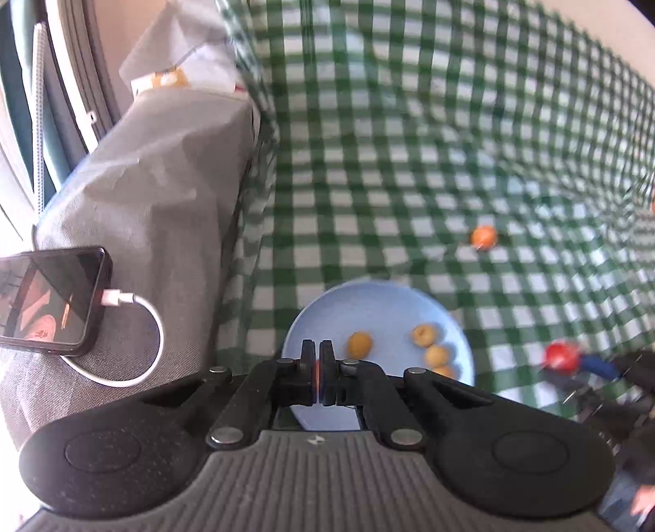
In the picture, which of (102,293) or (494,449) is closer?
(494,449)

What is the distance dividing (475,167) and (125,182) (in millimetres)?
570

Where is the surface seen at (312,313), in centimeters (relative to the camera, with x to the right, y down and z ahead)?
(-0.7, 4.3, 31.5)

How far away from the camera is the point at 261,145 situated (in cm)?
47.3

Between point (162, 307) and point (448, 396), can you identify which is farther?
point (162, 307)

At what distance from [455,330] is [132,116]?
46.4 centimetres

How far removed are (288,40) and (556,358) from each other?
655 mm

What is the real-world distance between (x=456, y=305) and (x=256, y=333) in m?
0.246

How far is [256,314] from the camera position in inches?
13.17

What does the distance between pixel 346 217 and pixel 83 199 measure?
34.3cm

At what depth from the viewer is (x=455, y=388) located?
7.9 centimetres

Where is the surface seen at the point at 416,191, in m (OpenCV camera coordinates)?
(0.166, -0.137, 0.488)

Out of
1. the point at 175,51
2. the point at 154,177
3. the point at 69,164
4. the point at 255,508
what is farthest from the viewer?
the point at 69,164

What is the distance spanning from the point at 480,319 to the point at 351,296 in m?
0.174

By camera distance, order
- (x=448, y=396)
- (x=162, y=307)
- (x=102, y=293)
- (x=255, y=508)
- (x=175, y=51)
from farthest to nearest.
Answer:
(x=175, y=51) → (x=162, y=307) → (x=102, y=293) → (x=448, y=396) → (x=255, y=508)

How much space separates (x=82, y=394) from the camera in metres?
0.131

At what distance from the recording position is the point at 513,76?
1.496 ft

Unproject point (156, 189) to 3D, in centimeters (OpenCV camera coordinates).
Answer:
(-14.5, -7.4, 23.7)

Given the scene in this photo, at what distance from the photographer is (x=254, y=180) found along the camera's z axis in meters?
0.449

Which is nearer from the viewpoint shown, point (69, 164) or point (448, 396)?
point (448, 396)

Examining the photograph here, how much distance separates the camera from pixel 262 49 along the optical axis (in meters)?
0.439

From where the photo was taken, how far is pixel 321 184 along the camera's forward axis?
481mm

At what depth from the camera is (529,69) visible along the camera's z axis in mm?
439
